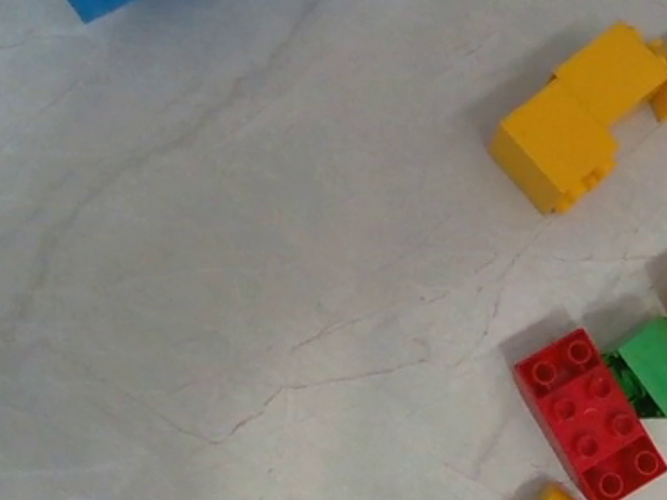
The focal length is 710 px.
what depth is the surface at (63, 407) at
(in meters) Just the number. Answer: 0.292
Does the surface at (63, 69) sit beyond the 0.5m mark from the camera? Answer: Nope
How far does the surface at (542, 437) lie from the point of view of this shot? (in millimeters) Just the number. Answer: 279
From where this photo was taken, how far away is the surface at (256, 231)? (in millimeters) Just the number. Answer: 306
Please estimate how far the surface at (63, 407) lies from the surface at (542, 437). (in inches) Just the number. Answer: 7.7
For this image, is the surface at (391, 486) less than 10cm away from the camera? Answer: Nope
